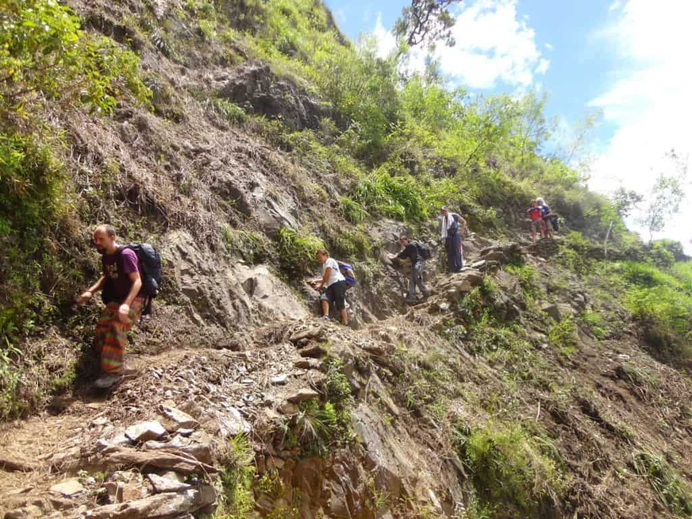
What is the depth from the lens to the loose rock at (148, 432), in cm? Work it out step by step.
Edge pixels: (124, 433), (165, 428)
Real size parallel to the image plane ≈ 31.7 cm
Apparent size = √((165 - 124)² + (433 - 428)²) = 41 px
Focal length ≈ 410 px
Distance from the camera = focal length · real size / apparent size = 410 · 31.7 / 41 = 317.0 cm
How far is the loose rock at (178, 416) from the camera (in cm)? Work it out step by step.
Edge pixels: (160, 406), (197, 426)
Real size parallel to the image plane ≈ 35.1 cm
Apparent size = √((197 - 160)² + (426 - 406)²) = 42 px
Distance from the camera = focal length · real size / apparent size = 410 · 35.1 / 42 = 342.6 cm
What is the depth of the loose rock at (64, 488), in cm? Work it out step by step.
Edge pixels: (49, 492), (82, 484)
Real size parallel to the image plane ≈ 21.9 cm
Apparent size = √((82 - 49)² + (492 - 484)²) = 34 px
Distance from the camera = focal length · real size / apparent size = 410 · 21.9 / 34 = 264.1 cm
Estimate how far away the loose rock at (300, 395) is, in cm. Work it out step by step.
Edge pixels: (286, 400), (317, 392)
Real size parallel to the image plane ≈ 34.3 cm
Apparent size = √((317 - 286)² + (400 - 392)²) = 32 px
Distance from the camera = focal length · real size / apparent size = 410 · 34.3 / 32 = 439.5 cm
